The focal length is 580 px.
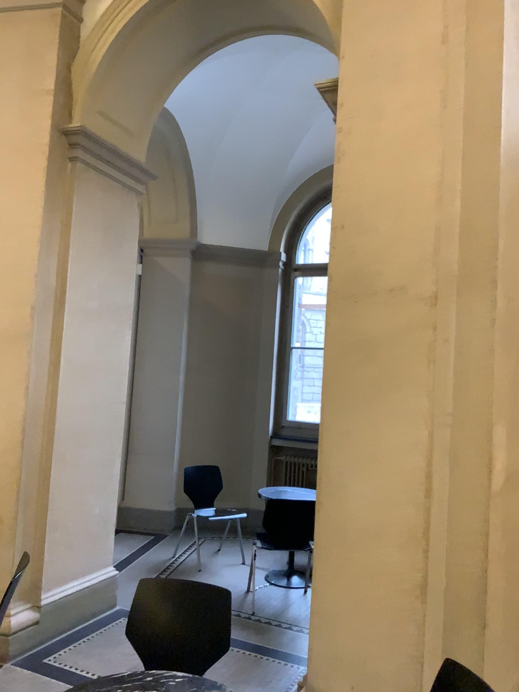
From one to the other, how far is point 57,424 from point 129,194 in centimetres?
175

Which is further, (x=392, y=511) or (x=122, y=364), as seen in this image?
(x=122, y=364)

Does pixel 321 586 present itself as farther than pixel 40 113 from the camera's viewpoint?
No

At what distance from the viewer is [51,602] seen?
11.8 ft

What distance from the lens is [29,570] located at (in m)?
3.47

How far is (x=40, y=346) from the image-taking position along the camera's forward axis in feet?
11.5

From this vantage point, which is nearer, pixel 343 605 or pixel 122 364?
pixel 343 605

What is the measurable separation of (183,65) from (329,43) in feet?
3.79

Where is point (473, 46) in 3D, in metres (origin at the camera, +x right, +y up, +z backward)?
(0.93, 1.30, -2.52)

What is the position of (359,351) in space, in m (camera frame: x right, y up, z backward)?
(0.44, -0.03, -2.60)

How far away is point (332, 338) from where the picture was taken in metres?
2.68

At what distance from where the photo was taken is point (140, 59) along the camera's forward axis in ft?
12.8

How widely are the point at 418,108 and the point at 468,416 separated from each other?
135cm

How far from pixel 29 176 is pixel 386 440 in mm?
2701

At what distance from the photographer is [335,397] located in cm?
264

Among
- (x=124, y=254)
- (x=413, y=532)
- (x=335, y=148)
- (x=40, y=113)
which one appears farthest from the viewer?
(x=124, y=254)

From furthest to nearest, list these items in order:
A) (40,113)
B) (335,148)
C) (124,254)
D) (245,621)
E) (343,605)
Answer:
(124,254), (245,621), (40,113), (335,148), (343,605)

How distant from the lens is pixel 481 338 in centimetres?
245

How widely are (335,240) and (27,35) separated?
8.25 ft

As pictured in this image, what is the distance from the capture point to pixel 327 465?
104 inches

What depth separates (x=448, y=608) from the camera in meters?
2.43

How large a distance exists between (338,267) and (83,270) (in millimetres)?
1918

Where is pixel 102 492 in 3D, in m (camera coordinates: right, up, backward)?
(-1.11, -1.04, -4.07)
